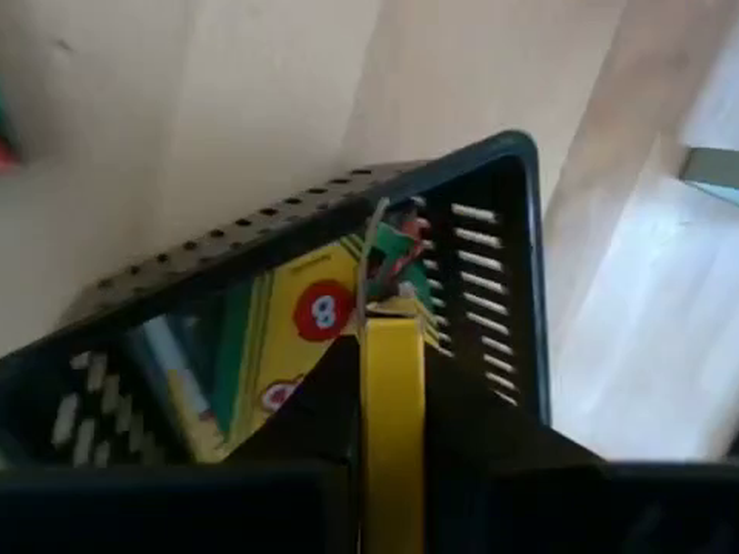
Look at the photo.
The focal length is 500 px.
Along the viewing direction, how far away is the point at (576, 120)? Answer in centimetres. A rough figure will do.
approx. 19 centimetres

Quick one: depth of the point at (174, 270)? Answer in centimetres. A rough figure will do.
approx. 10 centimetres

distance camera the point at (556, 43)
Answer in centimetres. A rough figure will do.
approx. 17 centimetres

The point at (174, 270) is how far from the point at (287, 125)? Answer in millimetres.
approx. 55 millimetres

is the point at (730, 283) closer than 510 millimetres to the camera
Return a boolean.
true

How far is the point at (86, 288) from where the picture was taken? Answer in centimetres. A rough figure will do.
approx. 12 centimetres

